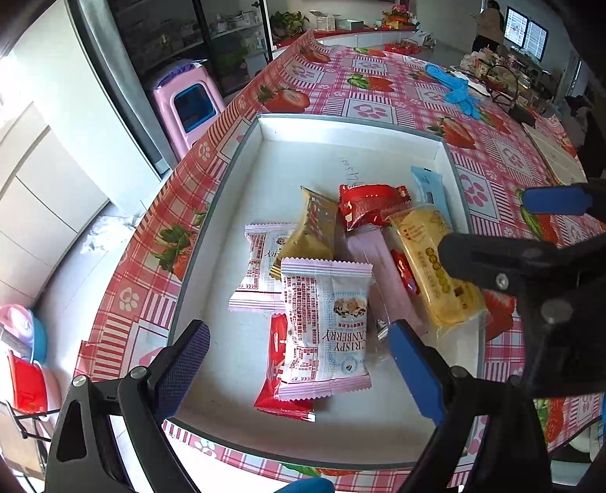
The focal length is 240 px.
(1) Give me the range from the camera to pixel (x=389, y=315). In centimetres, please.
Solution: approximately 14.5 centimetres
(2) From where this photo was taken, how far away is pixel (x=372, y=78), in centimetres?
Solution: approximately 35.5 centimetres
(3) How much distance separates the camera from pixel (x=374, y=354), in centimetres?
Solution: approximately 14.6 centimetres
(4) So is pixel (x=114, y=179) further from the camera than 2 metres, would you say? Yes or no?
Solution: no
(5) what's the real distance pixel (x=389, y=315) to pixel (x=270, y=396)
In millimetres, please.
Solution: approximately 94 millimetres
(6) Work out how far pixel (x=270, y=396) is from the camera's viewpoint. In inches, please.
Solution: approximately 5.0 inches
